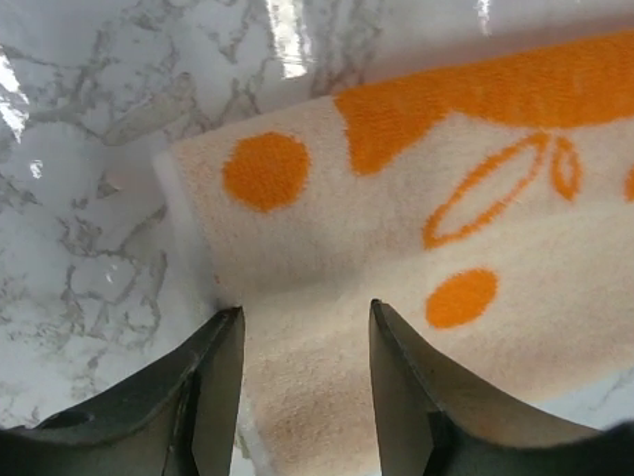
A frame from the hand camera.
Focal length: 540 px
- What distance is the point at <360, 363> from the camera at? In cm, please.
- Approximately 17.1 cm
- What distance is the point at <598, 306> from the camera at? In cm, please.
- Approximately 19.7 cm
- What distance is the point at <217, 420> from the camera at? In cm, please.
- Approximately 10.6 cm
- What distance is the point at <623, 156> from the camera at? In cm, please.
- Approximately 16.0 cm
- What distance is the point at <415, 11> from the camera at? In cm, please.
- Approximately 14.2 cm
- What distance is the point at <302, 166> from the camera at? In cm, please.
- Approximately 13.3 cm
